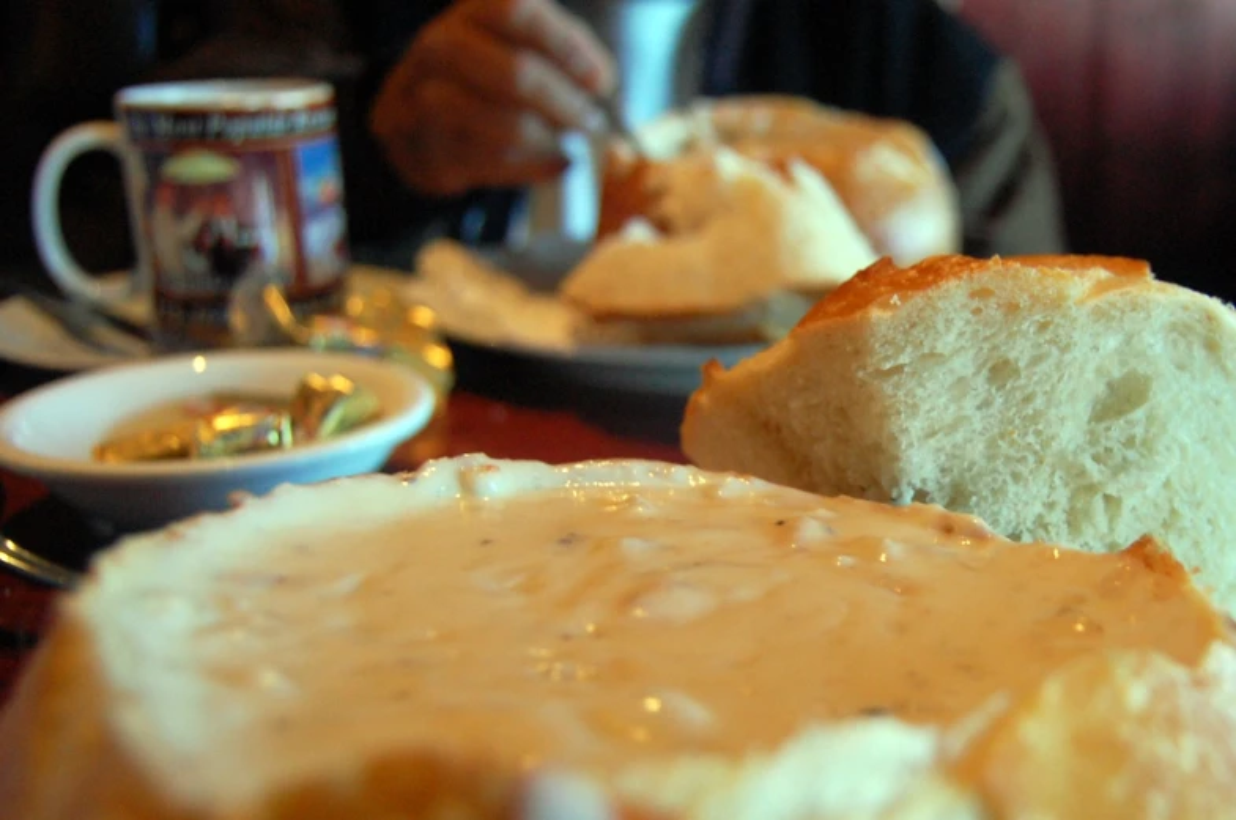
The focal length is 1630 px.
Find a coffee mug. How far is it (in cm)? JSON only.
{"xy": [213, 202], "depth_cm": 56.3}
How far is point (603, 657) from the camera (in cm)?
32.8
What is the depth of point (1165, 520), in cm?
41.2
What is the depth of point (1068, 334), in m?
0.399
